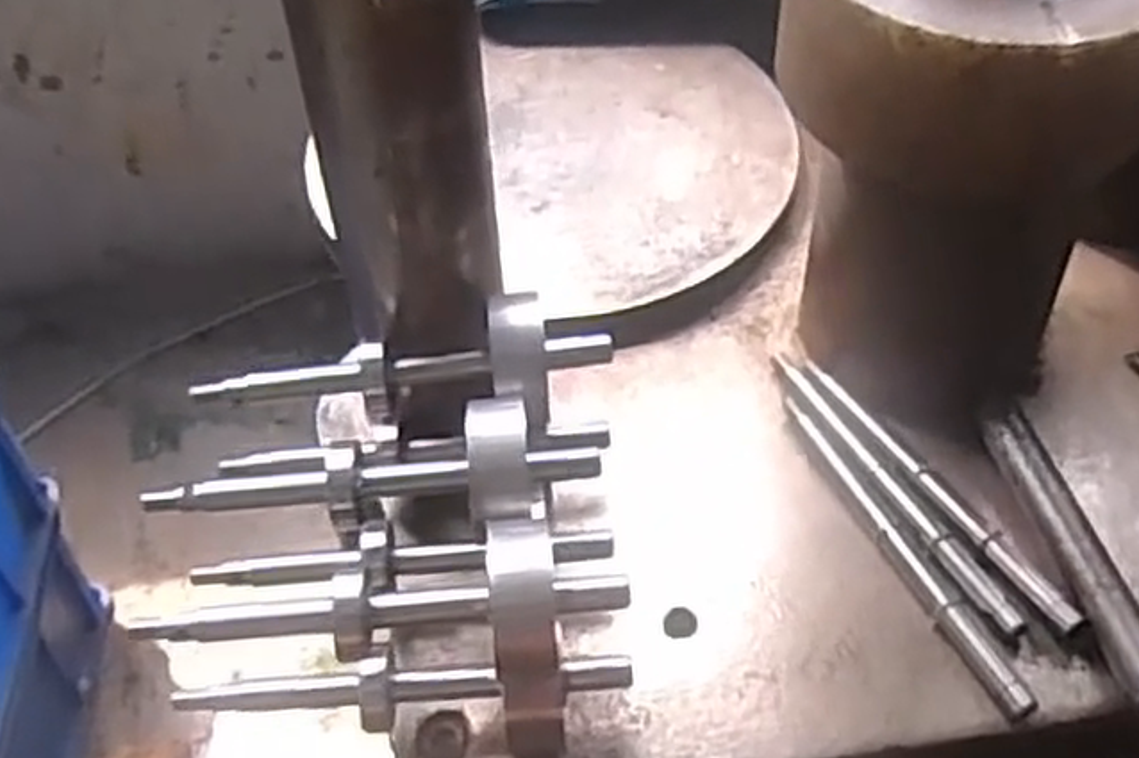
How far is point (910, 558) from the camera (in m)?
0.510
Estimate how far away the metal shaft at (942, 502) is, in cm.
53.5
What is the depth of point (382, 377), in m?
0.469
